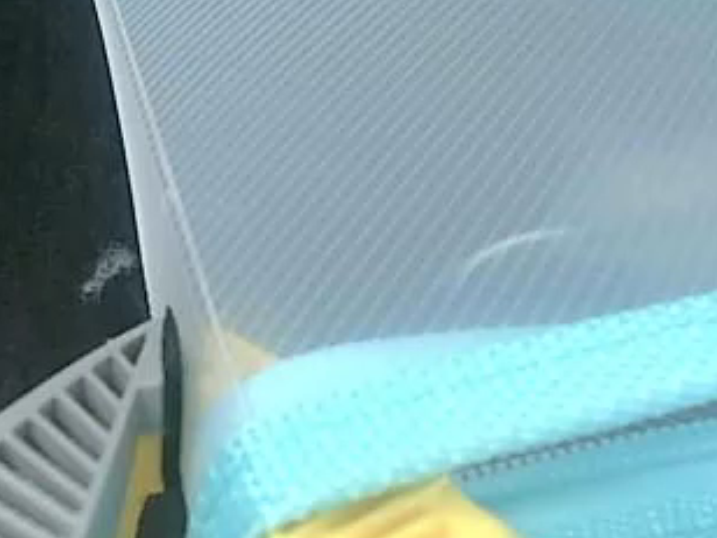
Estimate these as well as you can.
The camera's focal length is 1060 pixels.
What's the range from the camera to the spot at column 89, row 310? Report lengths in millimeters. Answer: roughly 270 mm
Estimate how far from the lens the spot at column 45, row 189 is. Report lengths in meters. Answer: roughly 0.262 m
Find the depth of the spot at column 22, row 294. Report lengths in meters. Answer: roughly 0.267 m
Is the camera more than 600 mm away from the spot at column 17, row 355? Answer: no
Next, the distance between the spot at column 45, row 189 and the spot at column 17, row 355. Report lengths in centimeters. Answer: roughly 4.4 cm
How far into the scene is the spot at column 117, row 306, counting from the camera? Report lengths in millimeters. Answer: roughly 271 mm
